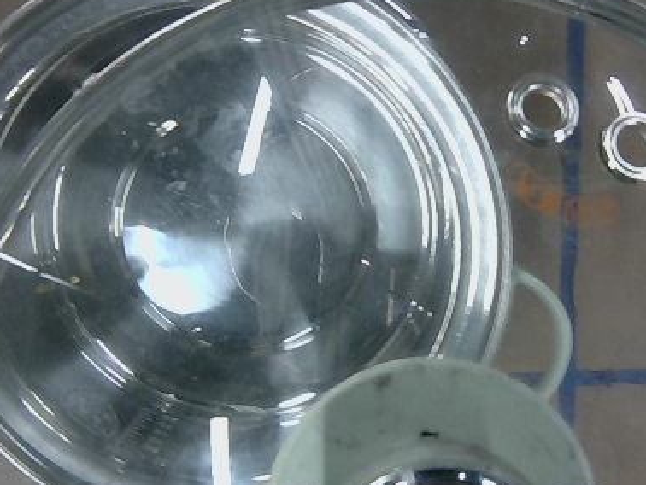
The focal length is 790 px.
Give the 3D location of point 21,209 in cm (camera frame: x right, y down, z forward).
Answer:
(-7.6, -0.8, 20.8)

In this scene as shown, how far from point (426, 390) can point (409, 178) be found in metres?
0.147

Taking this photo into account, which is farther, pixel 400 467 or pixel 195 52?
pixel 195 52

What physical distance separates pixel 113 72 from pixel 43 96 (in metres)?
0.134

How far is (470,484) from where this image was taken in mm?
141

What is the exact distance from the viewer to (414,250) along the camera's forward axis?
309 millimetres

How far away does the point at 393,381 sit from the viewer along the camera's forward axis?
16.3cm

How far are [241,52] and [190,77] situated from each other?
0.018m

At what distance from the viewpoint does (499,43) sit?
41.0cm

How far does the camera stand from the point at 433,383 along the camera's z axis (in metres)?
0.162

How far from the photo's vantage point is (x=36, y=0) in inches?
12.10

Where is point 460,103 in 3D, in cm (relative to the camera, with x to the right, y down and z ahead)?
(4.8, -4.8, 27.4)

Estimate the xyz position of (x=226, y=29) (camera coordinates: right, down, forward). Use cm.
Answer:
(-2.4, -5.4, 20.4)

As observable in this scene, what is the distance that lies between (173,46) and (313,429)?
10.2 cm

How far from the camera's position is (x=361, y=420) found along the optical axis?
161 mm

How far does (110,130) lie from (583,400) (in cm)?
33.8

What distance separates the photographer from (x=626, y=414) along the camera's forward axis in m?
0.455

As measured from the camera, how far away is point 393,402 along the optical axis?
0.161 m

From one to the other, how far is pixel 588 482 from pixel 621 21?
4.33 inches
